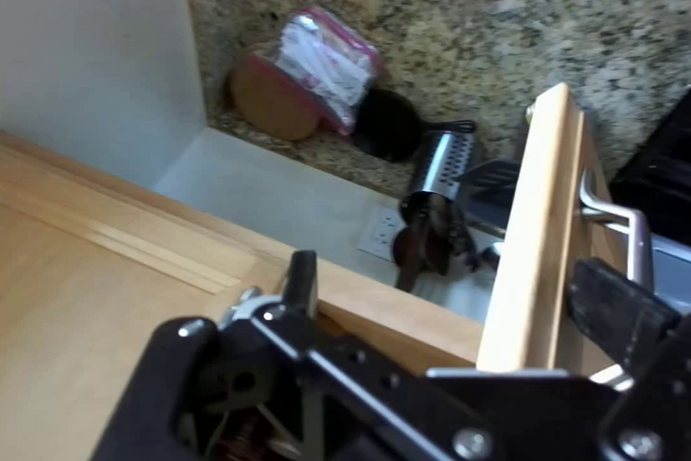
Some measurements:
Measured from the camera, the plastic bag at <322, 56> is 77.6 centimeters away.
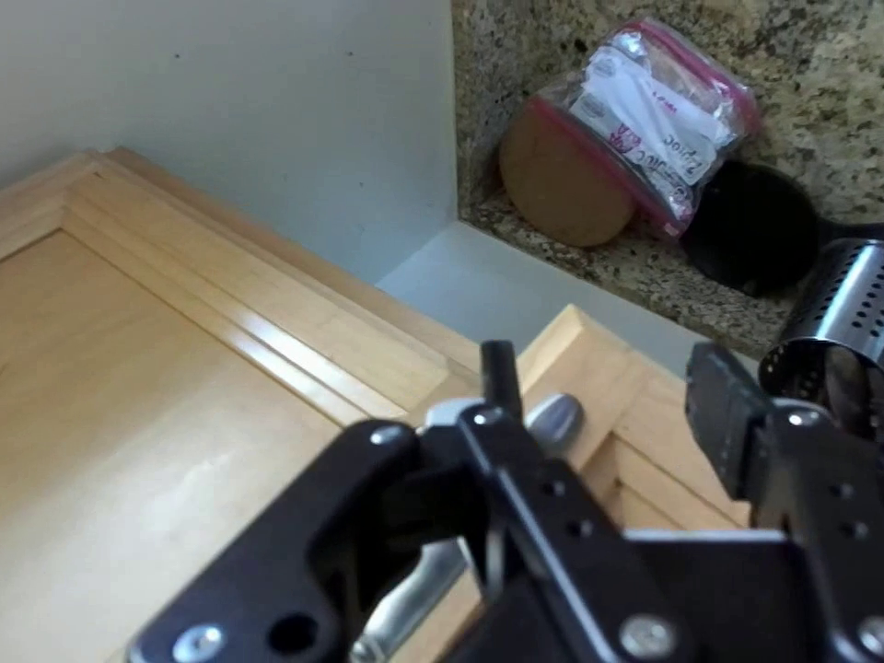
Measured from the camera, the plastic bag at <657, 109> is 66.2 centimeters away.
